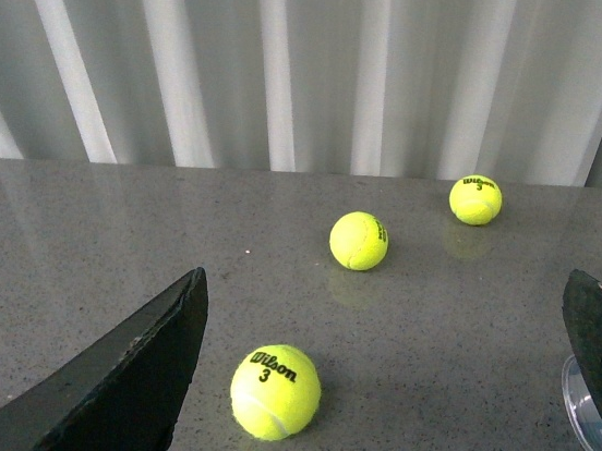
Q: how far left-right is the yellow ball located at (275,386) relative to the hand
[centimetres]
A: About 5.7 cm to the left, I think.
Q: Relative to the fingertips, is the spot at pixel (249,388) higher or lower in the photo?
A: The spot at pixel (249,388) is lower in the photo.
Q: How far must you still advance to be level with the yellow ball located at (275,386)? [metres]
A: 0.124 m or so.
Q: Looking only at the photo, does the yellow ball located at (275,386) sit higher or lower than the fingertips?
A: In the photo, the yellow ball located at (275,386) appears lower than the fingertips.
